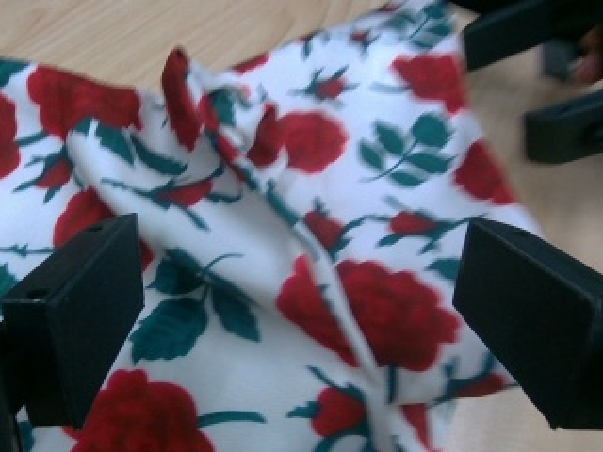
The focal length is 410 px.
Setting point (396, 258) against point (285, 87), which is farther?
point (285, 87)

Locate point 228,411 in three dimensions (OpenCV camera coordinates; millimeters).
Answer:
(-17, 44, 95)

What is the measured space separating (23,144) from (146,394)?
8.3 cm

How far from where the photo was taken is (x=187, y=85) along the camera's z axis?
10.5cm

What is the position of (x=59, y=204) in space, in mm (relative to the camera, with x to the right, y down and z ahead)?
(-71, -6, 113)

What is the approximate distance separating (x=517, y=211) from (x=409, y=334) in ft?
0.160

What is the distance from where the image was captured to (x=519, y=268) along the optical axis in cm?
8.1

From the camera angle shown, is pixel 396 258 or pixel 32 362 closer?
pixel 32 362

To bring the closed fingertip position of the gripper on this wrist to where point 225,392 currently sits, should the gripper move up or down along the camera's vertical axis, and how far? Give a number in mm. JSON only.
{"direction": "down", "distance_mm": 32}

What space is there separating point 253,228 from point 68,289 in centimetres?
4.6

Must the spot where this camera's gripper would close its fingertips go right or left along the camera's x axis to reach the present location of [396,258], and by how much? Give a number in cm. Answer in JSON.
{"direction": "right", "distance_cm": 2.9}

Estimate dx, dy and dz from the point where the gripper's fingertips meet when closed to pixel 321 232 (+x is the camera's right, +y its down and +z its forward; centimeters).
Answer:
(0.7, -0.6, 1.6)

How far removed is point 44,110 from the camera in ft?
0.386

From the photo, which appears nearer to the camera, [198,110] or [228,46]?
[198,110]

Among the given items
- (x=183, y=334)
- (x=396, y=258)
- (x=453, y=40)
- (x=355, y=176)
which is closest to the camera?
(x=183, y=334)

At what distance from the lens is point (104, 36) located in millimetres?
201

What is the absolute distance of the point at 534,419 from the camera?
0.139m

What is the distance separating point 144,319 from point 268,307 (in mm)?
34

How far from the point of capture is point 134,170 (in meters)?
0.111

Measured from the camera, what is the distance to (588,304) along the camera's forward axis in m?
0.067

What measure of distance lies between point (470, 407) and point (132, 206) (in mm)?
121

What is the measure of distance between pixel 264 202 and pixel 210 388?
0.047 metres

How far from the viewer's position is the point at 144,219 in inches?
3.96

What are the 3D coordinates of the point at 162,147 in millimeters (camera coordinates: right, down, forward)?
(-41, -23, 117)

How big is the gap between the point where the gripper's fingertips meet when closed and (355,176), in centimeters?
4.9

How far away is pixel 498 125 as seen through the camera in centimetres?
22.7

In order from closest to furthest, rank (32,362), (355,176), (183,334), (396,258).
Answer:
(32,362), (183,334), (396,258), (355,176)
